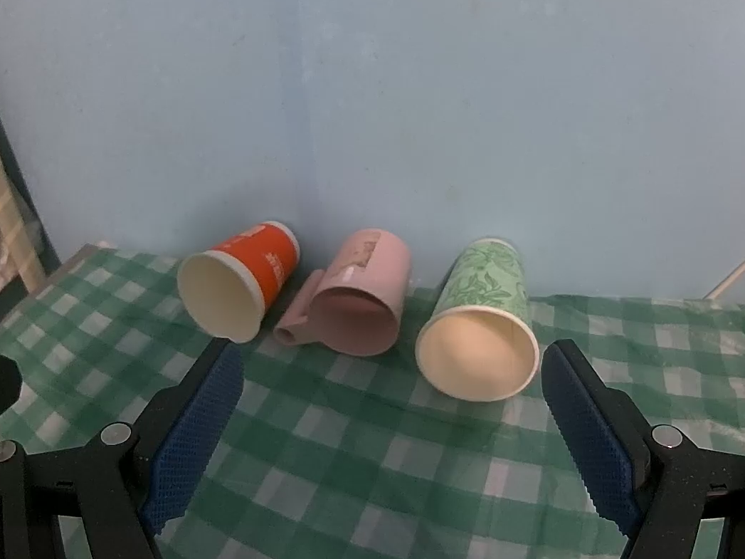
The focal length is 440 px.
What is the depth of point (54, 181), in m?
0.488
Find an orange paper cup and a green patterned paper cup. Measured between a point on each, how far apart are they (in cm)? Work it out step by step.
Orange paper cup: at (238, 278), depth ~ 33.8 cm
Green patterned paper cup: at (479, 330), depth ~ 36.0 cm
Offset across the image ~ 20.2 cm
Depth offset = 36.0 - 33.8 = 2.2 cm
Distance = sqrt(offset across the image**2 + depth offset**2) = sqrt(20.2**2 + 2.2**2) = 20.3 cm
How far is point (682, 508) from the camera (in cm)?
5.1
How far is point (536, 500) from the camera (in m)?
0.231
